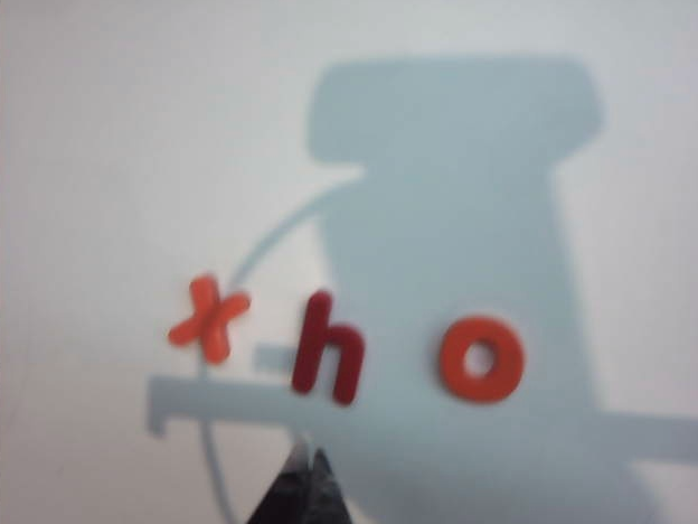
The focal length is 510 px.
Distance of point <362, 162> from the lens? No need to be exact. Approximately 16 cm.
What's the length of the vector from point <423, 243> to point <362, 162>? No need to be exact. Approximately 3 cm.
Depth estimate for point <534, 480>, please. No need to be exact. Approximately 15 cm.
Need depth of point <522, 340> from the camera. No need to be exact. Approximately 15 cm.
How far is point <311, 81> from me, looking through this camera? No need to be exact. Approximately 16 cm.
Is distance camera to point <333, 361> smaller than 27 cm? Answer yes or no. Yes.
